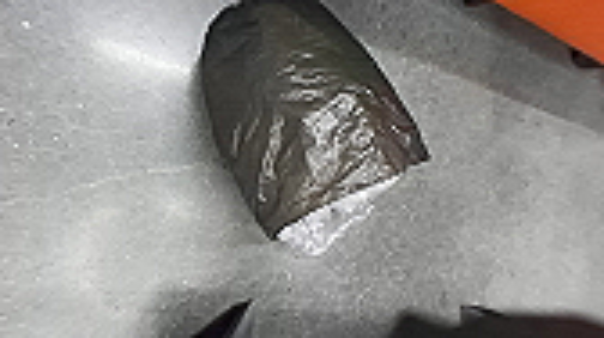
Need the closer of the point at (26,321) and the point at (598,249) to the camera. the point at (26,321)
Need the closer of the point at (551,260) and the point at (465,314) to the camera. the point at (465,314)
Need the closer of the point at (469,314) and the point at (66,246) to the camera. the point at (469,314)
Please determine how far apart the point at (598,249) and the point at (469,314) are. 126.7 cm
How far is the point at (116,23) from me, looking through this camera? 47.3 cm
